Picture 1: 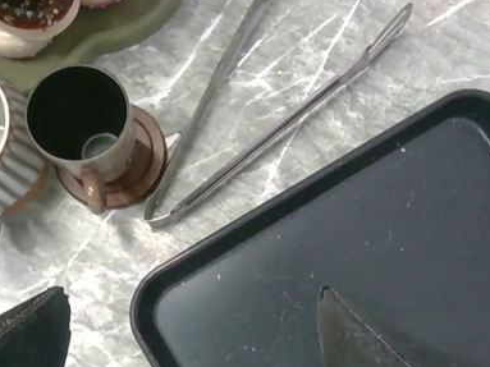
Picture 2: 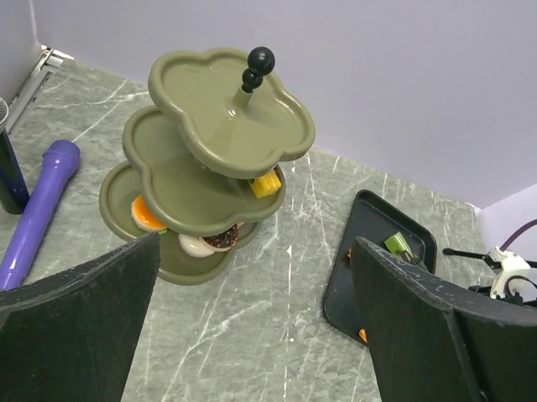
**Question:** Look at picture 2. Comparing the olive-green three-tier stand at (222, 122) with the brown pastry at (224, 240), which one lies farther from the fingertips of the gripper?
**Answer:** The brown pastry

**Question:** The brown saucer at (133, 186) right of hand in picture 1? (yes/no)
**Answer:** No

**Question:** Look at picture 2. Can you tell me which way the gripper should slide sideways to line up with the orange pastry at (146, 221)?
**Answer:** Left

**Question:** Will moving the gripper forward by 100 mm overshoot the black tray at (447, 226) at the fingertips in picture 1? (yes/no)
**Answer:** No

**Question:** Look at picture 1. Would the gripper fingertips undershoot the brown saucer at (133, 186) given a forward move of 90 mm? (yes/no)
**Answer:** Yes

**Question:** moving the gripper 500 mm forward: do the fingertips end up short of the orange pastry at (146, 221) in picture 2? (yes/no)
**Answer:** No

